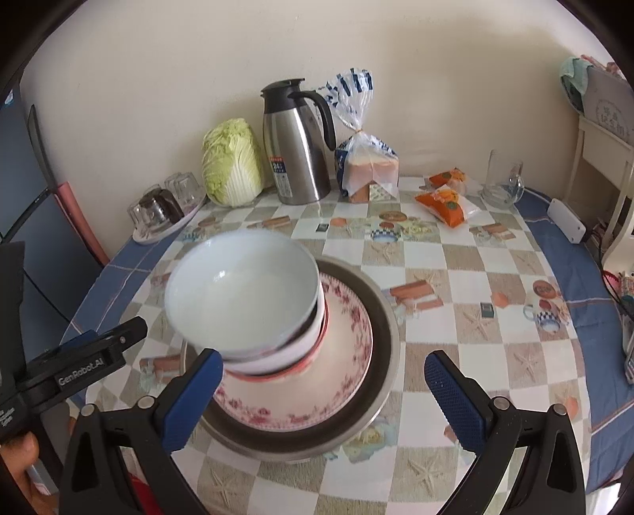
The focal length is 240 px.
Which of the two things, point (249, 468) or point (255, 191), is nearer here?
point (249, 468)

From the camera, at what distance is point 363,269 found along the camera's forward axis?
0.36 meters

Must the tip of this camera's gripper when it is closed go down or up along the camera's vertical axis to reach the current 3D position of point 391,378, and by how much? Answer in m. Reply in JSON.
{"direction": "down", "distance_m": 0.050}

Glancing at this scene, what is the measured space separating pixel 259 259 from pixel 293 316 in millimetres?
72

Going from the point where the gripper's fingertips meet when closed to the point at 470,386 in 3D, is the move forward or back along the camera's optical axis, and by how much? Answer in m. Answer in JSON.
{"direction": "back", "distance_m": 0.057}

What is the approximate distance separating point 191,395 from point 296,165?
0.48m

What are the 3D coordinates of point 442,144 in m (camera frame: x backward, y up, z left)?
(-0.479, 0.332, -0.297)

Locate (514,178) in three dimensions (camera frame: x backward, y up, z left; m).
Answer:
(-0.347, 0.207, -0.395)

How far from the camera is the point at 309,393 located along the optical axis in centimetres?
22.4

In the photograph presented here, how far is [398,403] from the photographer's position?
0.23 meters

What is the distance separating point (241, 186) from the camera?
1.668ft

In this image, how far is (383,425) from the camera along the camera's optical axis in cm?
21.3

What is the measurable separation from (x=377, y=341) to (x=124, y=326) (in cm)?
22.4

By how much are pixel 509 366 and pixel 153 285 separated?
62.9 cm

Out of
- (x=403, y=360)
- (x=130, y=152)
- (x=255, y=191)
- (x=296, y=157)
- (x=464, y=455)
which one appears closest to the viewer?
(x=464, y=455)

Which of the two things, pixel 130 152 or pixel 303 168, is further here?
pixel 130 152

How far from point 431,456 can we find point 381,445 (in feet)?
0.18

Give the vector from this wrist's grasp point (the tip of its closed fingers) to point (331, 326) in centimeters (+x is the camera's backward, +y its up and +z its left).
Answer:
(-14.2, -1.7, -1.1)

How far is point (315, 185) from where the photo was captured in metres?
0.51

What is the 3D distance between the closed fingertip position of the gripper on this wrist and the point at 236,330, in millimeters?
69

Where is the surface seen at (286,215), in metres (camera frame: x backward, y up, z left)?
(-0.505, 0.136, 0.075)

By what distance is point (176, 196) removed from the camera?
0.61 meters

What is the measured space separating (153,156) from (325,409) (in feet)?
3.04

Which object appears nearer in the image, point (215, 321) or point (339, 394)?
point (215, 321)

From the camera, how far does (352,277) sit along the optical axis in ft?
0.90

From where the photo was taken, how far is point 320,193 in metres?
0.53

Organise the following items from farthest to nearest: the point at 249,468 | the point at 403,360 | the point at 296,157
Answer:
the point at 296,157 > the point at 403,360 > the point at 249,468
